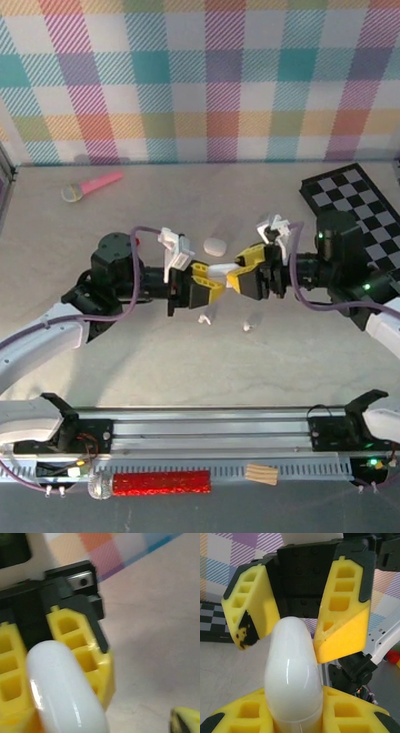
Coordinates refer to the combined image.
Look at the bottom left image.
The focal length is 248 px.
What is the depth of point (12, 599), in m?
0.147
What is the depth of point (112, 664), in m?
0.125
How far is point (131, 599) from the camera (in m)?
0.616
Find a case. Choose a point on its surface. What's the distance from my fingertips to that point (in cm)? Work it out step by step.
Where the fingertips would meet: at (105, 721), depth ~ 9.3 cm
Case: at (68, 709), depth ~ 8.1 cm
Ahead = object depth - fingertip depth = 8.1 - 9.3 = -1.2 cm
Right of the fingertips ~ -1.3 cm
Down from the fingertips ~ -0.8 cm
Distance = sqrt(ahead**2 + right**2 + down**2) = sqrt((-1.2)**2 + (-1.3)**2 + (-0.8)**2) = 1.9 cm
